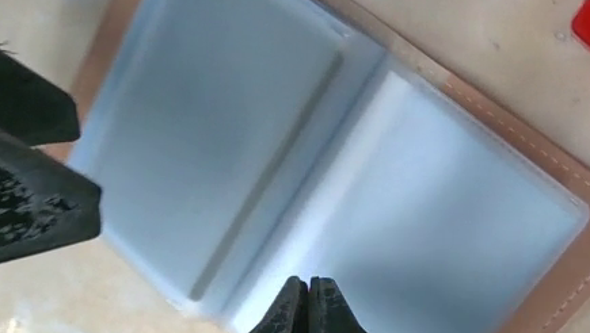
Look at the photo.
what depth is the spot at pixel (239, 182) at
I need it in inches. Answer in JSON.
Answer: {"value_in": 6.6}
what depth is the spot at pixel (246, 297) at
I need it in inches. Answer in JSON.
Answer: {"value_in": 6.8}
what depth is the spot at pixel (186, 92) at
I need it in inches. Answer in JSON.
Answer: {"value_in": 6.9}
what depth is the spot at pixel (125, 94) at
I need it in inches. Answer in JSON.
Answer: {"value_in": 7.5}
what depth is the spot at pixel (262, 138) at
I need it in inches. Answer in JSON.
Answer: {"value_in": 6.4}
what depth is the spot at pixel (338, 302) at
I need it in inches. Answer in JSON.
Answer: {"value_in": 4.7}
